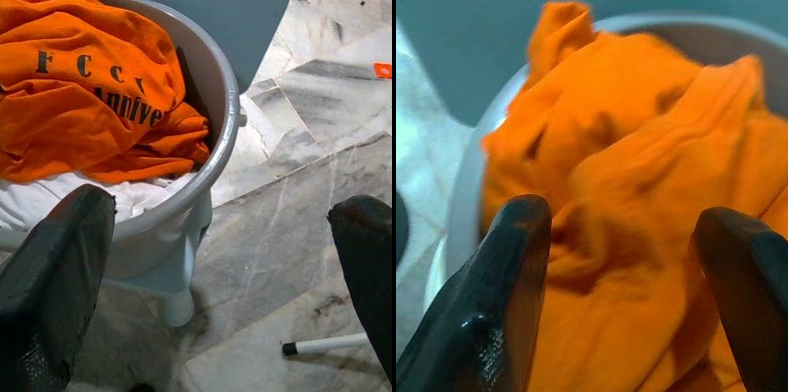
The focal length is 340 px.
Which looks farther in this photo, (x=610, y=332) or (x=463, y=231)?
(x=463, y=231)

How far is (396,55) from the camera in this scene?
0.787 m

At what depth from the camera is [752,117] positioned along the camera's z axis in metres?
0.146

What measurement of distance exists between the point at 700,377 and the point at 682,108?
4.02 inches

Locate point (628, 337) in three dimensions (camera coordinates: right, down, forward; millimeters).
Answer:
(10, 40, 92)

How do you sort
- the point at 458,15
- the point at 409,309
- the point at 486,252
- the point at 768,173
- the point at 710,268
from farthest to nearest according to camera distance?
the point at 409,309 > the point at 458,15 > the point at 768,173 > the point at 710,268 > the point at 486,252

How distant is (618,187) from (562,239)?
29mm

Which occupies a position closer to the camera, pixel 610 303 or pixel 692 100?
pixel 610 303

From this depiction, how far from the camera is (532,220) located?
0.082m

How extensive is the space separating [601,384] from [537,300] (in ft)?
0.101

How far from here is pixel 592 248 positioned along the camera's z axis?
0.104 metres

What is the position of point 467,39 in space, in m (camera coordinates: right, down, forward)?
(-0.084, -0.107, 0.228)

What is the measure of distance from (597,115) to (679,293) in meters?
0.072

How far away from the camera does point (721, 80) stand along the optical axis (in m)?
0.159

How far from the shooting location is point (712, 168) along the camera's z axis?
114mm

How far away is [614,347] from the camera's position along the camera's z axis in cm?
9.1

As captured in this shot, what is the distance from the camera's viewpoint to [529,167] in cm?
13.2

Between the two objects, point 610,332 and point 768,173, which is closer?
point 610,332

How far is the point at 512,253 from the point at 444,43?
216 mm

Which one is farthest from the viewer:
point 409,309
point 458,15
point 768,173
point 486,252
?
point 409,309

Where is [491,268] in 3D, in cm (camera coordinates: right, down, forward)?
(-1.9, 1.4, 6.4)

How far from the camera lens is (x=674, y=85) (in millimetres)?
147

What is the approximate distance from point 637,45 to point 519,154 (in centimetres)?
8.7
